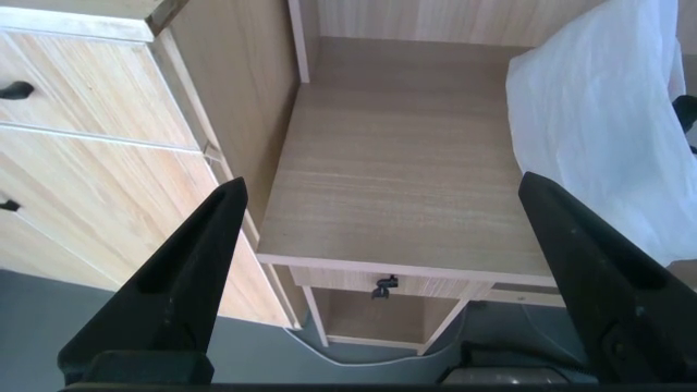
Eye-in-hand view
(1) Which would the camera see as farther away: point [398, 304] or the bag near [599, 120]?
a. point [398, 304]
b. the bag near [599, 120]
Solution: a
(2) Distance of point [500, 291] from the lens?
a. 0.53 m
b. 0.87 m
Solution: a
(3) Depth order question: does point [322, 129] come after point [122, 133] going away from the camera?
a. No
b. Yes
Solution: b
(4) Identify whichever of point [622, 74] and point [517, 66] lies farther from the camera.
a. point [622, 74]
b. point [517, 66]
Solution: b
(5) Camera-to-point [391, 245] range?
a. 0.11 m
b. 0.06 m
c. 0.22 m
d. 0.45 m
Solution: d
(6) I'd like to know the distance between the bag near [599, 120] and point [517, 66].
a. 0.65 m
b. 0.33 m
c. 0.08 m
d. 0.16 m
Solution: d
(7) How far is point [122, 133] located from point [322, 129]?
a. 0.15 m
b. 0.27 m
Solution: b
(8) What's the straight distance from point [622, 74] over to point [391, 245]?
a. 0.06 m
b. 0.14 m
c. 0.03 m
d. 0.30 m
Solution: d
